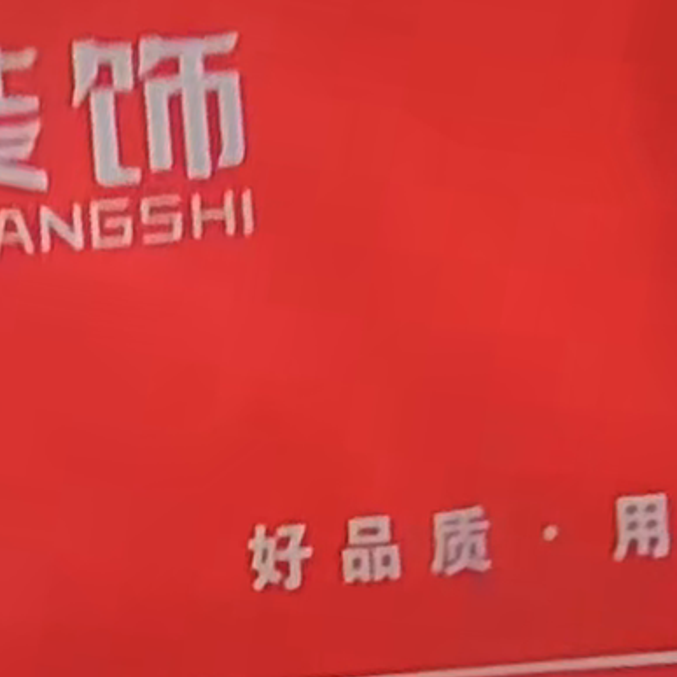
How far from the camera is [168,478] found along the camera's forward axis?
591 mm

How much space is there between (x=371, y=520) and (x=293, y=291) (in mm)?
111

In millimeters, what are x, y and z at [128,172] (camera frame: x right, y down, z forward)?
(-95, -75, 600)

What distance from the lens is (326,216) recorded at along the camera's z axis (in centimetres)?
59.2

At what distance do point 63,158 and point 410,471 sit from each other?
212 millimetres

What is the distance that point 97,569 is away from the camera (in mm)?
587

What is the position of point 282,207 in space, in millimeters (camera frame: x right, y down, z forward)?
(-25, -59, 596)

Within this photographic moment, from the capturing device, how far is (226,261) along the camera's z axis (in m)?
0.60

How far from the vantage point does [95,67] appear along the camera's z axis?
1.979 ft

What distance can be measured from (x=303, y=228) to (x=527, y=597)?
197mm

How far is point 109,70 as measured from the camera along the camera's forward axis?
1.977 feet

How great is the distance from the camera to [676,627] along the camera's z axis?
585mm

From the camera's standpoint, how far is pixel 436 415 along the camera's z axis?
1.942 ft

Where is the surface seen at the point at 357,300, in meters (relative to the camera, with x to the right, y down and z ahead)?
(0.009, -0.017, 0.593)

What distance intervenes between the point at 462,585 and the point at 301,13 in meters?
0.27

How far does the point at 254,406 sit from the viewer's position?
0.60 m

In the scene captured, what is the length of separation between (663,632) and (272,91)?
304mm

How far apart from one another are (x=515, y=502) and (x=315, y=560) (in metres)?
0.10
